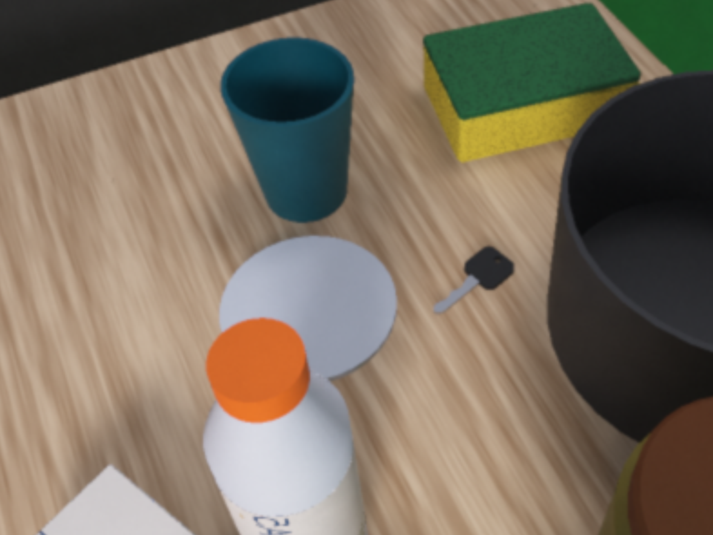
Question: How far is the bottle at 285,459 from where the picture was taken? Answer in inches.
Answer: 11.6

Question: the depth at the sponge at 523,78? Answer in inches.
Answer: 20.2

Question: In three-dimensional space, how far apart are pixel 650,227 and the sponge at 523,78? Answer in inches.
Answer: 4.4

